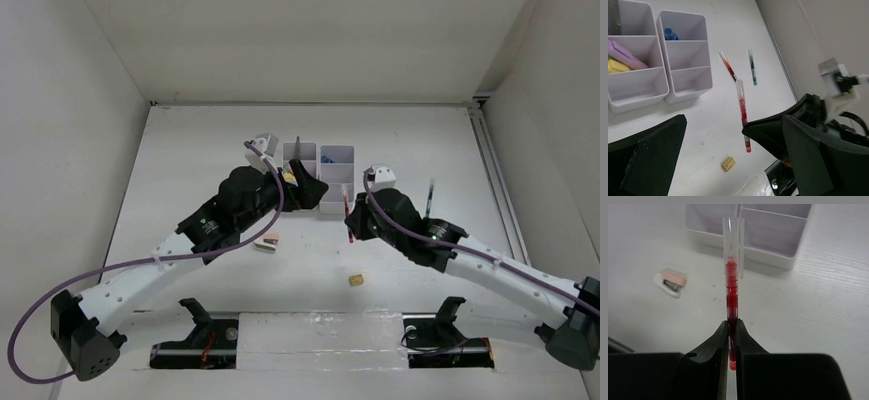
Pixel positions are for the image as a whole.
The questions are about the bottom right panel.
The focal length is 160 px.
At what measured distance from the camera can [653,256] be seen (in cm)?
37.8

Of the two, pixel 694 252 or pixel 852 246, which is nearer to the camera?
pixel 852 246

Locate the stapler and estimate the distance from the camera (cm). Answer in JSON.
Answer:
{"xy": [671, 282], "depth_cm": 33.7}

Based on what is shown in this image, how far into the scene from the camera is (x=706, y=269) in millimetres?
338

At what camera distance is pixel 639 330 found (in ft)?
1.247

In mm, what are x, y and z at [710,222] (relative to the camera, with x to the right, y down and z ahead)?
(-57, -160, 321)

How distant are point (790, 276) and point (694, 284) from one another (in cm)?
19.6

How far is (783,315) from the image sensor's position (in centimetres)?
29.1

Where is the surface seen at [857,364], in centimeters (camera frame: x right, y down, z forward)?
(19.0, 9.8, 25.6)

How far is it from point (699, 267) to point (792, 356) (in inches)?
13.18

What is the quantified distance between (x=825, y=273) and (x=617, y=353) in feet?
1.631

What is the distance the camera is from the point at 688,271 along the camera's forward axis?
0.350m

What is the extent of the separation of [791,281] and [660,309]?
288 mm

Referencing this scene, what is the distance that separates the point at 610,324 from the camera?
0.407 metres

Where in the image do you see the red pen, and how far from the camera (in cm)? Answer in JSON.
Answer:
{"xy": [731, 289], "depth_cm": 12.5}

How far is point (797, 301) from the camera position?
0.936ft

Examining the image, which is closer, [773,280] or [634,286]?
[773,280]

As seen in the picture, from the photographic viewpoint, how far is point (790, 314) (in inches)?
11.32

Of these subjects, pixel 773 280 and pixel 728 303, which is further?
pixel 773 280
